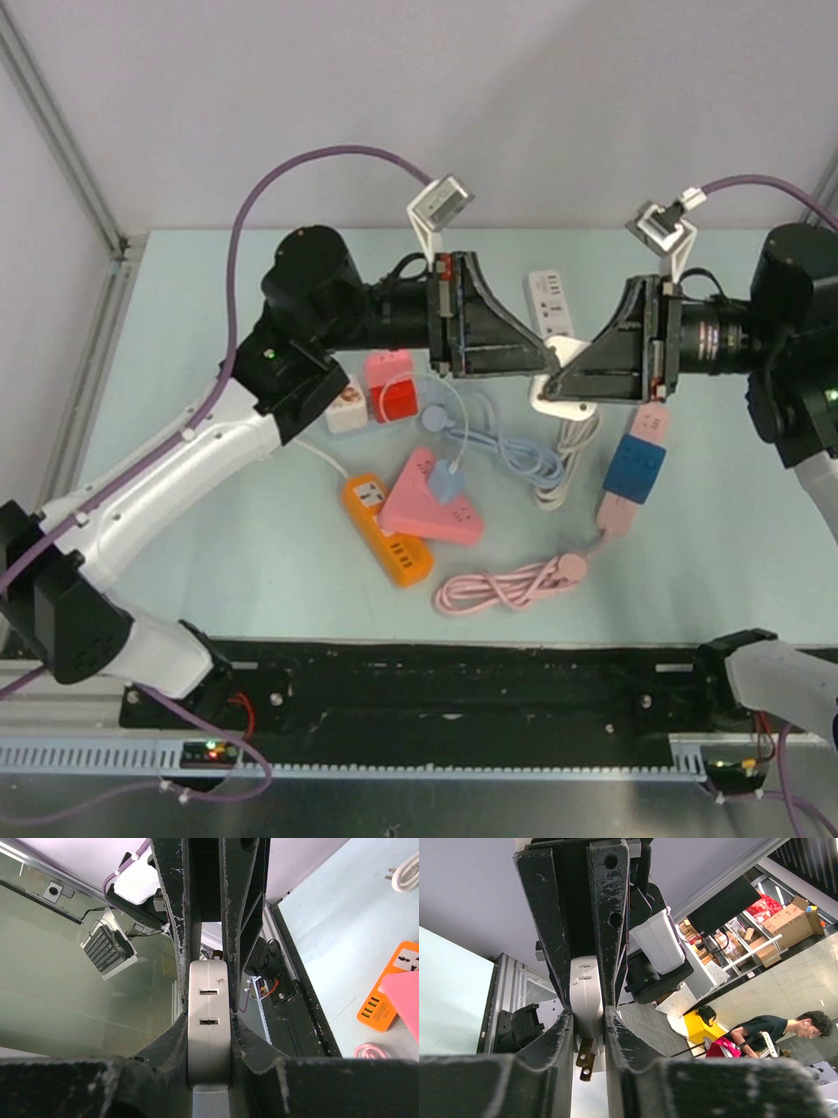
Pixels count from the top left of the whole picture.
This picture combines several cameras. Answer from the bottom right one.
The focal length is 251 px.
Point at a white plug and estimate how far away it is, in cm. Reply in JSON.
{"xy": [587, 990], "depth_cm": 13.2}
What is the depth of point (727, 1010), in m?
4.131
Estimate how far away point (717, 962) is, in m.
3.899
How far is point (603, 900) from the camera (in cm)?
15.2
